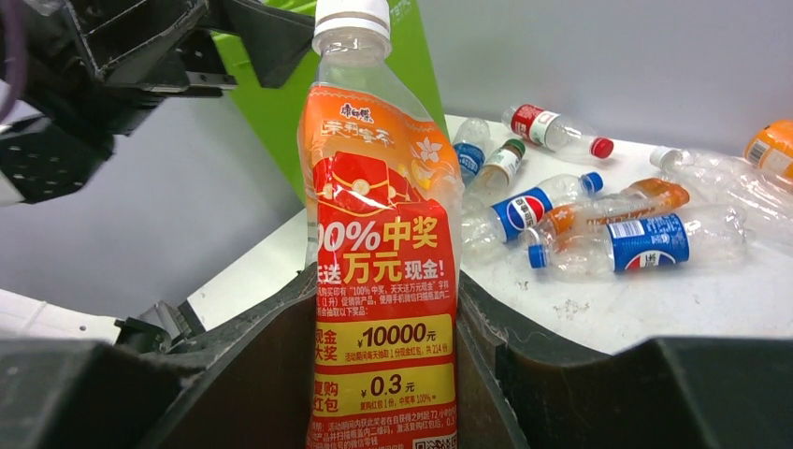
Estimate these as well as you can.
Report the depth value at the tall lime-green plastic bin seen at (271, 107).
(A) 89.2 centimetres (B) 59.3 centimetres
B
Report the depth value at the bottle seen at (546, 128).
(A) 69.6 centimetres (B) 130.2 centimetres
A
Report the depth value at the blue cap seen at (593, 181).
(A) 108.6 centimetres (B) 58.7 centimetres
B
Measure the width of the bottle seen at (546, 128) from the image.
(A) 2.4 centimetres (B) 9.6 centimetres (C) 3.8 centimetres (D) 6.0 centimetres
D
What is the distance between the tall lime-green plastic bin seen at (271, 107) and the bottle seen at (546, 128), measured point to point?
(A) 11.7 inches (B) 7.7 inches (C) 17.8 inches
C
